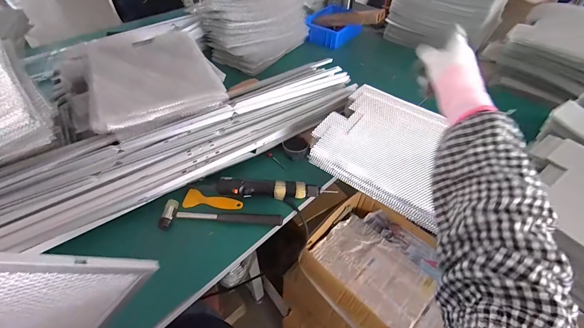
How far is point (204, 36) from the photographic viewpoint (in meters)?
1.018

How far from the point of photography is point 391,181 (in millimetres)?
621

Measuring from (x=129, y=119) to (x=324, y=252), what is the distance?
1.764 ft

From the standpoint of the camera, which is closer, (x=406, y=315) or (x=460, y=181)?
(x=460, y=181)

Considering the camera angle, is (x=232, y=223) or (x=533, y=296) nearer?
(x=533, y=296)

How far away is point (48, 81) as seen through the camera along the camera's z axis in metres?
0.910

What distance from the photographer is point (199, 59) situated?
72.7 cm

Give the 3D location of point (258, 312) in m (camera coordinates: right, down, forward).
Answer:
(-0.140, 0.615, 1.158)

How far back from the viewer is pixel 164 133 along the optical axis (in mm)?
618

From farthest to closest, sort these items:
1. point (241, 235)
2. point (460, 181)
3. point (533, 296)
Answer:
point (241, 235)
point (460, 181)
point (533, 296)

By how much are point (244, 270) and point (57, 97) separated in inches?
29.16

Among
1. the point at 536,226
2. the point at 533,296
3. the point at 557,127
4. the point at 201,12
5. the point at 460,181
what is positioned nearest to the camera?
the point at 533,296

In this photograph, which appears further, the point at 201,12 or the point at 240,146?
the point at 201,12

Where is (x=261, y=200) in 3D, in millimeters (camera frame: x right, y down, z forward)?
(-68, 81, 622)

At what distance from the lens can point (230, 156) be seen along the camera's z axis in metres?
0.638

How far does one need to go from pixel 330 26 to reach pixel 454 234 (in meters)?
1.047

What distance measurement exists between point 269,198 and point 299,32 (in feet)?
2.285

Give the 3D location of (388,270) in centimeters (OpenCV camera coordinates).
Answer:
(23.6, 26.2, 68.7)

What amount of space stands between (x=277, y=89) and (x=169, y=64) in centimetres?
27.1

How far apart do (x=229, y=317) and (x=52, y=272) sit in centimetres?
99.7

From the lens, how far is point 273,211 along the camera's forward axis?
610 mm

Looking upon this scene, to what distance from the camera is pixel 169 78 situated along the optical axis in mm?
639

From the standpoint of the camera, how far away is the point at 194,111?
2.036ft
